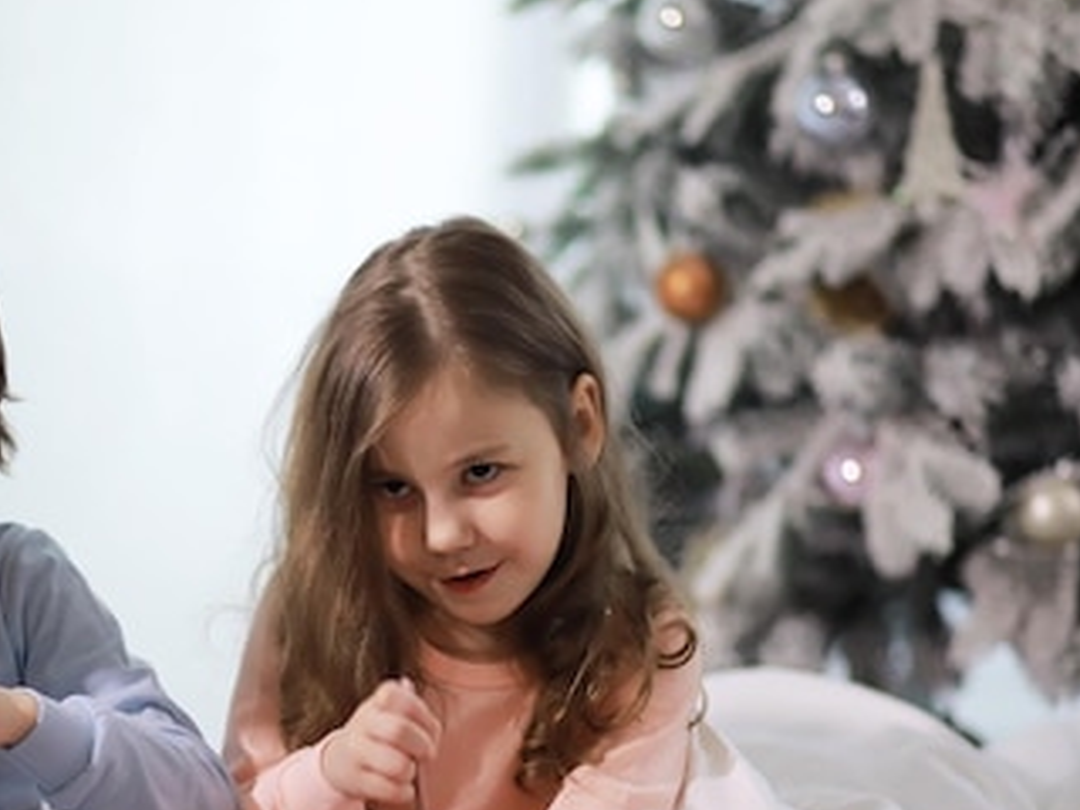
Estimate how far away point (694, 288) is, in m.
3.229
